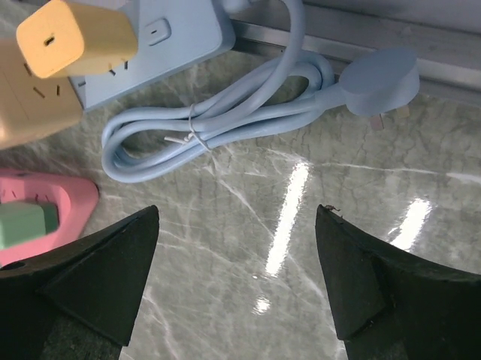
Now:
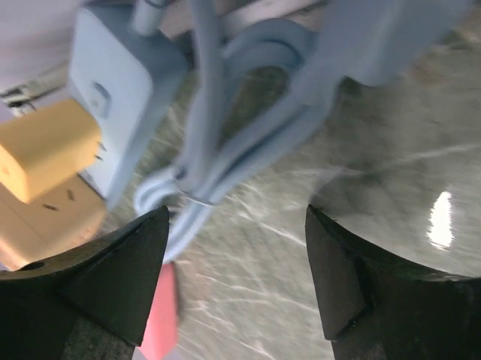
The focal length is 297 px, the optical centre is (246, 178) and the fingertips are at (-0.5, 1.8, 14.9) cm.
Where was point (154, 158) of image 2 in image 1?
[149, 96]
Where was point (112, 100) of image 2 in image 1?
[170, 37]
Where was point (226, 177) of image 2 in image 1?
[229, 133]
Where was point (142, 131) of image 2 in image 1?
[173, 71]
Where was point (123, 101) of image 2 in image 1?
[181, 42]
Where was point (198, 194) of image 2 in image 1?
[202, 137]
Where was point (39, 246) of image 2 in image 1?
[22, 122]
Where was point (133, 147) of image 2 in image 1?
[154, 79]
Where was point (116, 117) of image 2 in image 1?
[166, 51]
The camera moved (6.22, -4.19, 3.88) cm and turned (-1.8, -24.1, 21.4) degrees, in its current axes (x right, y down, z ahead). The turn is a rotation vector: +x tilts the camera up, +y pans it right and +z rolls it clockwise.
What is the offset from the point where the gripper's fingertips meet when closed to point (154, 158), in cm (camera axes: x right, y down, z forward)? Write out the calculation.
In image 1: (149, 96)
Lens distortion: small
Without the rotation = (149, 96) rotated by (1.8, 24.1, -21.4) degrees = (251, 108)
Parallax in x = 251 - 154 = 97 px
Pixels from centre = 251 - 246 = 5 px
Depth = (focal length * move right - pixels from centre * move ahead) / parallax = (297 * 6.22 - 5 * 3.88) / 97 = (1847.34 - 19.4) / 97 = 1827.94 / 97 = 18.8 cm
Right of the camera = (x - centre x) * depth / focal length = (154 - 246) * 18.8 / 297 = -5.8 cm
Down from the camera = (y - centre y) * depth / focal length = (158 - 178) * 18.8 / 297 = -1.3 cm
From the fingertips = (right, down, depth) - fingertips = (-5.8, -1.3, 18.8) - (-0.5, 1.8, 14.9) = (-5.3, -3.1, 3.9) cm
Would closing now pinch that exact spot? no
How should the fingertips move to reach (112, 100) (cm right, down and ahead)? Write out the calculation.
In image 1: (170, 37)
Lens distortion: small
Without the rotation = (170, 37) rotated by (1.8, 24.1, -21.4) degrees = (248, 47)
Parallax in x = 248 - 112 = 136 px
Pixels from centre = 248 - 246 = 2 px
Depth = (focal length * move right - pixels from centre * move ahead) / parallax = (297 * 6.22 - 2 * 3.88) / 136 = (1847.34 - 7.76) / 136 = 1839.58 / 136 = 13.5 cm
Right of the camera = (x - centre x) * depth / focal length = (112 - 246) * 13.5 / 297 = -6.1 cm
Down from the camera = (y - centre y) * depth / focal length = (100 - 178) * 13.5 / 297 = -3.5 cm
From the fingertips = (right, down, depth) - fingertips = (-6.1, -3.5, 13.5) - (-0.5, 1.8, 14.9) = (-5.6, -5.3, -1.4) cm
Would closing now pinch that exact spot? no
